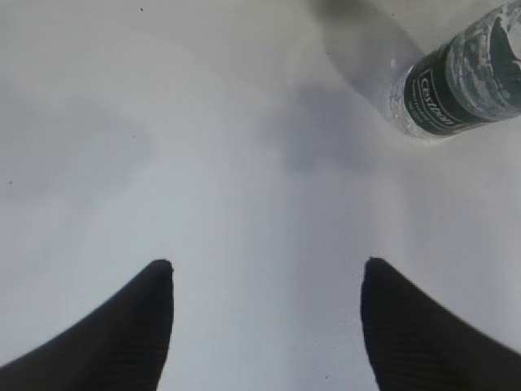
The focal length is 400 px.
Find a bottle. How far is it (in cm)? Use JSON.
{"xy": [464, 87], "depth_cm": 21.8}
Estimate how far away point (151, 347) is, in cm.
9.9
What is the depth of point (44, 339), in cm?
26.7
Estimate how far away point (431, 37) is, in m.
0.31
